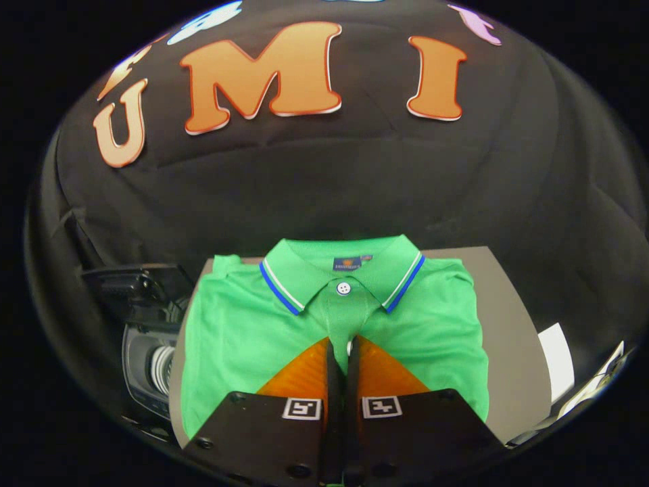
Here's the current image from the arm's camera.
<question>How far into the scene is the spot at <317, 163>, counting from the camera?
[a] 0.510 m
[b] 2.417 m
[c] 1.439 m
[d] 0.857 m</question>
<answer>[a]</answer>
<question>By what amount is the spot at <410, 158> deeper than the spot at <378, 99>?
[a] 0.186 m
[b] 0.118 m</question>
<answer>[b]</answer>
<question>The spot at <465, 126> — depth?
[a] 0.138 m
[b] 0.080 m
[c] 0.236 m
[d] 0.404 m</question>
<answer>[d]</answer>
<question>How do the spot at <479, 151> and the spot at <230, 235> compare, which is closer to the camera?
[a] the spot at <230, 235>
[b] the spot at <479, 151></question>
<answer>[b]</answer>
